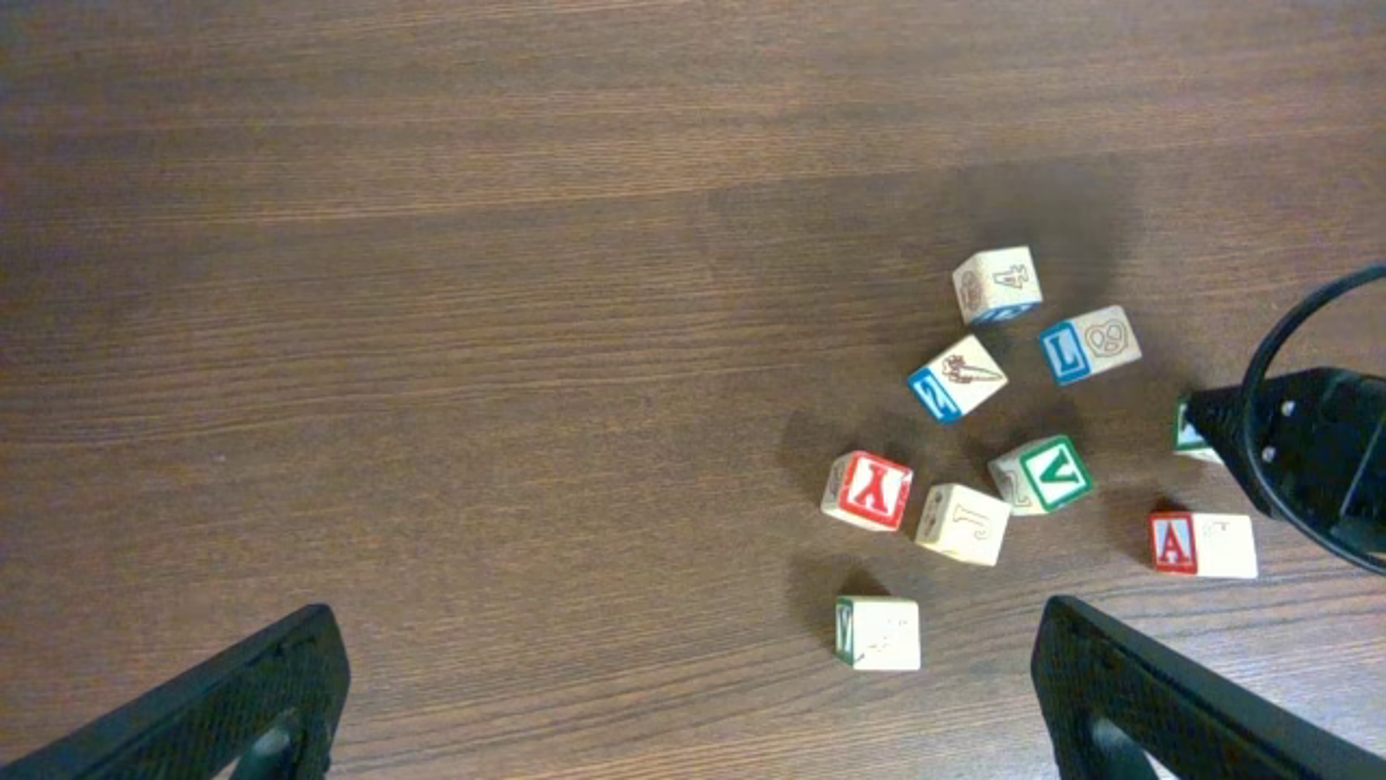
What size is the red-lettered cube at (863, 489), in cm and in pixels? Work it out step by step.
Actual span ≈ 3.6 cm
Endpoints: (830, 478), (904, 503)
Span in pixels = √((904 - 830)² + (503 - 478)²) = 78 px
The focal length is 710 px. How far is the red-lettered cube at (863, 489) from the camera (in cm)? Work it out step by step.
Depth = focal length · actual span / span in pixels = 710 · 3.6 / 78 = 32.8 cm
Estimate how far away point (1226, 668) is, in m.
0.358
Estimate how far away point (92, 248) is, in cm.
35.8
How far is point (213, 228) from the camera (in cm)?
36.5
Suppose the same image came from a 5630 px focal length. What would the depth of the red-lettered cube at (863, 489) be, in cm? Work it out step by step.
Depth = focal length · actual span / span in pixels = 5630 · 3.6 / 78 = 259.8 cm
